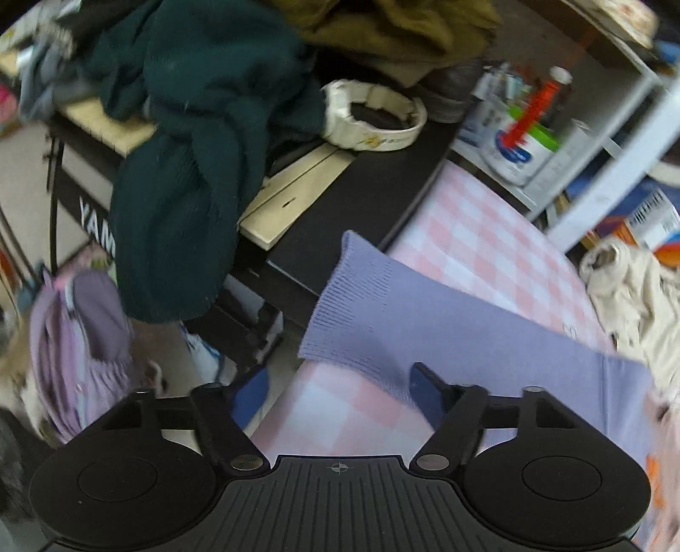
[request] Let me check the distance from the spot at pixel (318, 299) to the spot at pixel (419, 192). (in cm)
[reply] 12.2cm
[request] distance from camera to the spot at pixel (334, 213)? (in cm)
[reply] 20.0cm
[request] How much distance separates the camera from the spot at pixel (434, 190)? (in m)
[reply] 0.299m
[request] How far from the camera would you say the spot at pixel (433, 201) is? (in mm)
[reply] 286mm
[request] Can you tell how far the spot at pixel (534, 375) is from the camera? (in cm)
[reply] 21.7cm
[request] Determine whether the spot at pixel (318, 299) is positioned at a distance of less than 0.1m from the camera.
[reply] Nope
